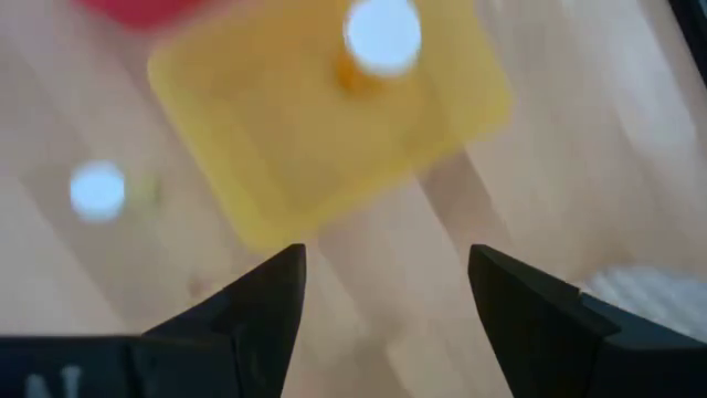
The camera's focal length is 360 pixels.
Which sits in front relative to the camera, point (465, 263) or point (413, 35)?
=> Point (413, 35)
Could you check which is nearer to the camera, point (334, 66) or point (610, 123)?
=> Point (334, 66)
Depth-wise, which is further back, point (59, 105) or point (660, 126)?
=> Point (660, 126)
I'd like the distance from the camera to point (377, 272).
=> 27.7 centimetres
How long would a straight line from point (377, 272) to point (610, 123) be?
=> 25.1 centimetres
